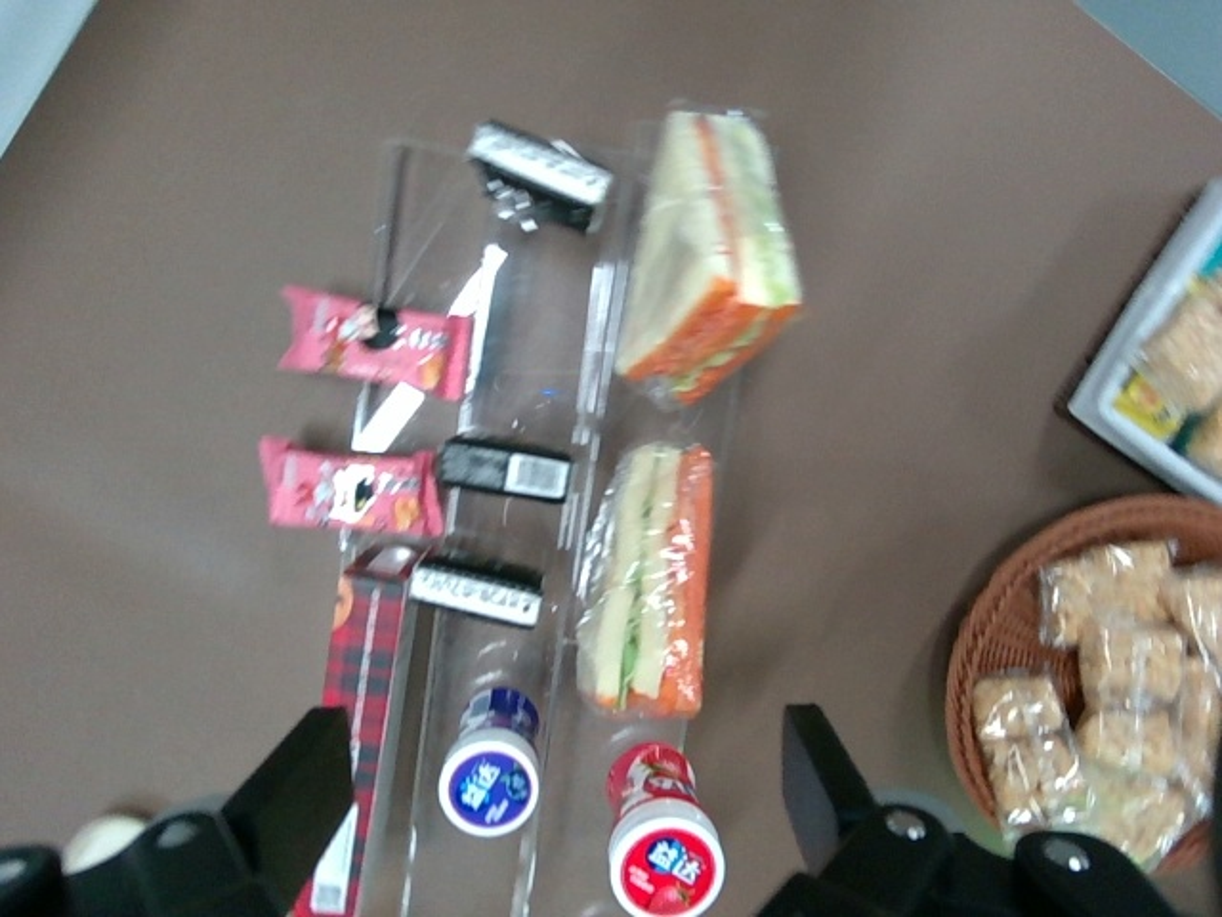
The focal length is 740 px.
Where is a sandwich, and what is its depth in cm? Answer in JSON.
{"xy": [715, 287], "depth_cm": 29.3}
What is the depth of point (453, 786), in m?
0.397
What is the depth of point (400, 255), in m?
0.534
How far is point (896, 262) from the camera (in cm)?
55.5
